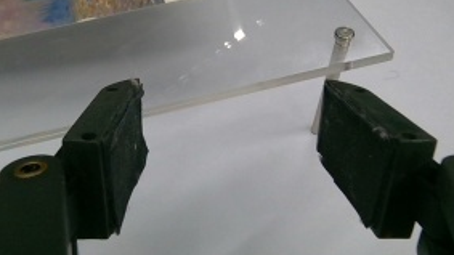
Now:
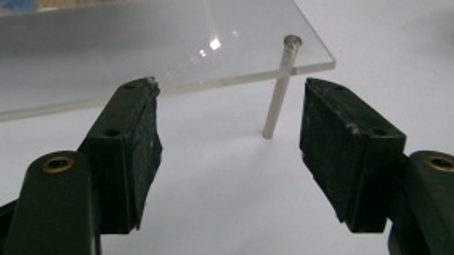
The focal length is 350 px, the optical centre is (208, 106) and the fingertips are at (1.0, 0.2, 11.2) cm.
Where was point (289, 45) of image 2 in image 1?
[340, 38]
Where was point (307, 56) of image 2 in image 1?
[359, 49]
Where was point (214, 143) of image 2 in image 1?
[260, 143]
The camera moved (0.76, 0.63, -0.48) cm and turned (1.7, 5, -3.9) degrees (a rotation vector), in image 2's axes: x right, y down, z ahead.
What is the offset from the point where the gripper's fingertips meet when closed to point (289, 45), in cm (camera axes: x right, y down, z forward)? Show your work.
Same point in image 1: (340, 38)
Lens distortion: small
Corrected for the turn = (340, 38) rotated by (-1.7, -5, 3.9) degrees = (309, 58)
Parallax in x = 309 − 289 = 20 px
Pixels from centre = 309 − 208 = 101 px
Depth = (focal length × move right − pixels from centre × move ahead) ÷ parallax = (350 × 0.76 − 101 × (-0.48)) ÷ 20 = (266 − (-48.48)) ÷ 20 = 314.48 ÷ 20 = 15.7 cm
Right of the camera = (x − centre x) × depth ÷ focal length = (289 − 208) × 15.7 ÷ 350 = 3.6 cm
Down from the camera = (y − centre y) × depth ÷ focal length = (45 − 106) × 15.7 ÷ 350 = -2.7 cm
Offset = (right, down, depth) − fingertips = (3.6, -2.7, 15.7) − (1.0, 0.2, 11.2) = (2.6, -2.9, 4.5) cm
Is that point where the fingertips would close? no
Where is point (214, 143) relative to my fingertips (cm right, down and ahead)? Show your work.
Same point in image 1: (260, 143)
Lens distortion: small, but there's too little parallax to triangulate reliably
Depth ≈ 19.4 cm
Right of the camera = (x − centre x) × depth ÷ focal length = (214 − 208) × 19.4 ÷ 350 = 0.3 cm
Down from the camera = (y − centre y) × depth ÷ focal length = (143 − 106) × 19.4 ÷ 350 = 2.1 cm
Offset = (right, down, depth) − fingertips = (0.3, 2.1, 19.4) − (1.0, 0.2, 11.2) = (-0.7, 1.9, 8.2) cm
Is that point where the fingertips would close? no
